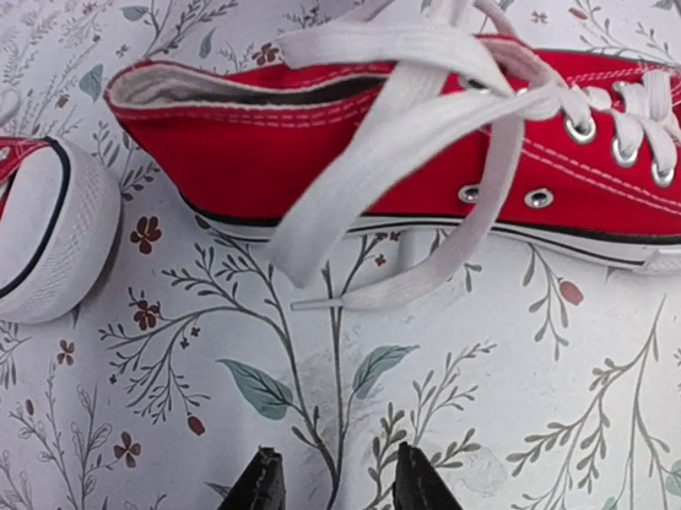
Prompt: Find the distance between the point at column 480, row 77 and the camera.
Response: About 76 mm.

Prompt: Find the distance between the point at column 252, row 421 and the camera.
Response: About 142 mm.

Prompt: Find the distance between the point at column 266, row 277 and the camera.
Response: About 156 mm.

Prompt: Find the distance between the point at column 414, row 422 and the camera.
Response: About 134 mm.

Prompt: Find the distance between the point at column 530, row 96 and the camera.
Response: About 82 mm.

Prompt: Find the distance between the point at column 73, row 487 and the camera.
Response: About 142 mm.

